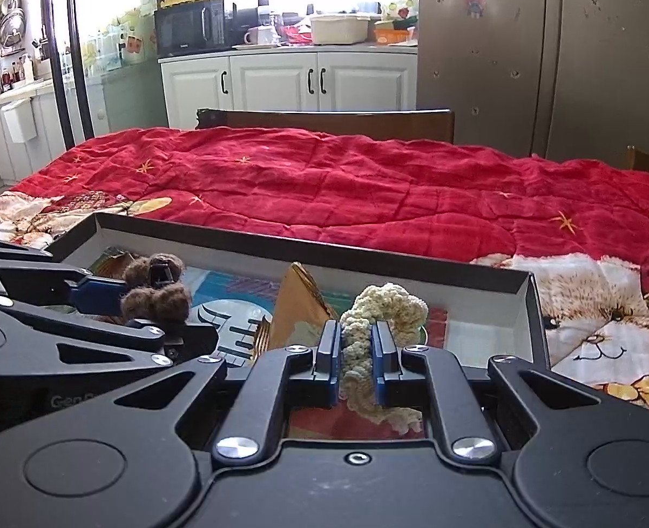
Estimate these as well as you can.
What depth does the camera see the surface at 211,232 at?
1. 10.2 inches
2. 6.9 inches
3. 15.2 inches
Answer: 1
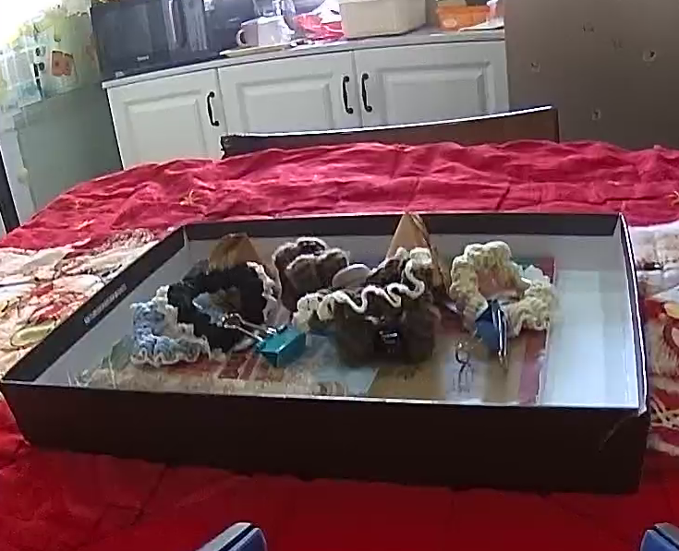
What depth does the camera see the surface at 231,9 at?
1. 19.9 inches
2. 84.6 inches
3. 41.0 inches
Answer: 2
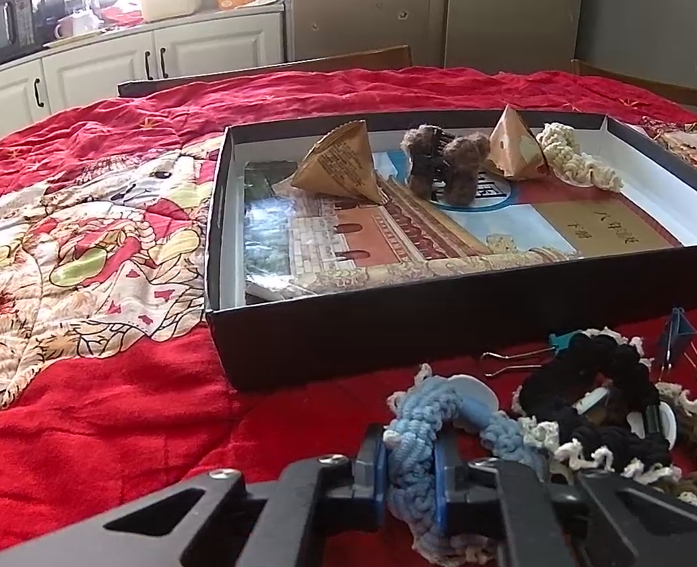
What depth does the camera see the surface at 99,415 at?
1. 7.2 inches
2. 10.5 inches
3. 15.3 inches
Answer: 1
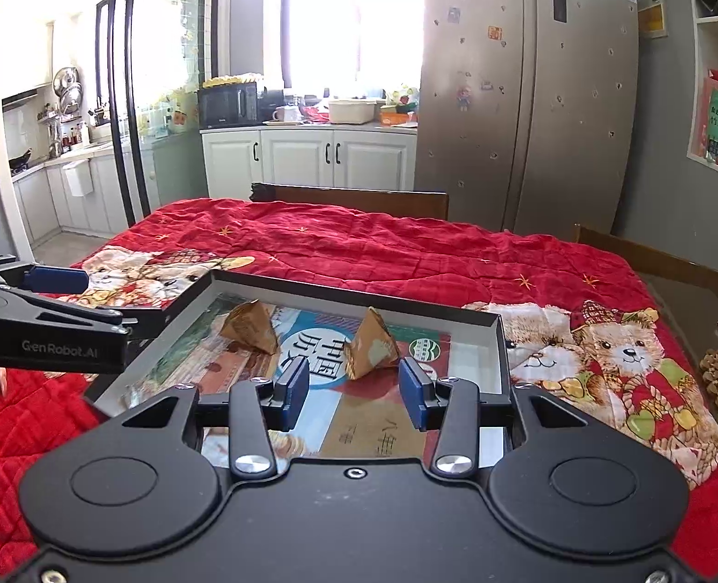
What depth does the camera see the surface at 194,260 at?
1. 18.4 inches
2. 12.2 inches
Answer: 1
